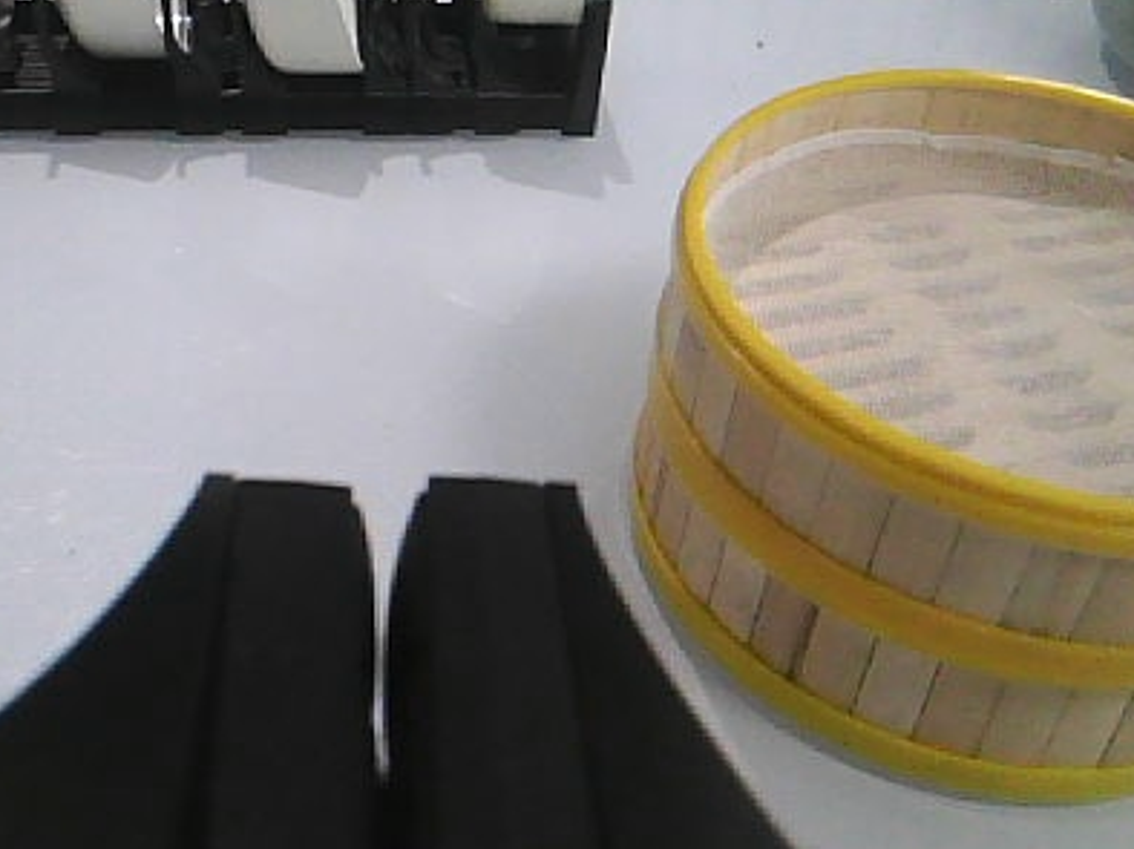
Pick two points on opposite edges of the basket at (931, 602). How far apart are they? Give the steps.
Real size ≈ 24.8 cm
Edge pixels: (968, 73), (968, 790)
Apparent size = 790 − 73 = 717 px
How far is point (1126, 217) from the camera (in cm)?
50.6
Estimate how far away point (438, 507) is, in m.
0.11
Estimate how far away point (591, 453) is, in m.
0.55
